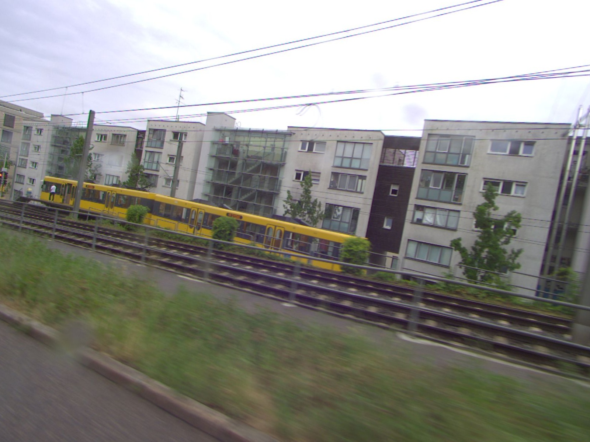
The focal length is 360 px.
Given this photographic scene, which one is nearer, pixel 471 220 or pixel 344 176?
pixel 471 220

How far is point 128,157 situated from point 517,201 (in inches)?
1750

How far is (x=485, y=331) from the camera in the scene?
7.52 m

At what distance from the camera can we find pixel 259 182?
118 ft

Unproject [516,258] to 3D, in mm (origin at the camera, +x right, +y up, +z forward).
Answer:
(14409, -2376, 23946)

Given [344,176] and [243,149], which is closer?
[344,176]

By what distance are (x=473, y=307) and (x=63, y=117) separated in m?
64.3

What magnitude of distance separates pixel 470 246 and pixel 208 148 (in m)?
27.3

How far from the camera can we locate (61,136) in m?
54.9

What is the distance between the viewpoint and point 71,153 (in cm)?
4760

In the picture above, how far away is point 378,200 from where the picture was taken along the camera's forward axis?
31571mm

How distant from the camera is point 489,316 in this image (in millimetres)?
9267

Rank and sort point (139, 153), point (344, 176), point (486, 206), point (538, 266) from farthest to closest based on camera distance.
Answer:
point (139, 153) → point (344, 176) → point (538, 266) → point (486, 206)

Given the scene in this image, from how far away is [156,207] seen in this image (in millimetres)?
30081

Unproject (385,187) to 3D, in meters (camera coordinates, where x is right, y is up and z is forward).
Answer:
(7.71, 2.76, 31.37)

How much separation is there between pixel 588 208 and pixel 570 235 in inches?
145

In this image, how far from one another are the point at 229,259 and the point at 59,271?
8.38m

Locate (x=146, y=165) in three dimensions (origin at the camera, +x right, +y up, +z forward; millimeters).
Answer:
(-18788, 6694, 45774)

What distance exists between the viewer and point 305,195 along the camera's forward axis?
3058 centimetres

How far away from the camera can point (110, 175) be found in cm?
4965

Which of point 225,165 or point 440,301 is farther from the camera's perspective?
point 225,165

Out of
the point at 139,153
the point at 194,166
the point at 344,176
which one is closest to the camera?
the point at 344,176

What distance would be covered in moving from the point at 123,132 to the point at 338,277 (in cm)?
4504
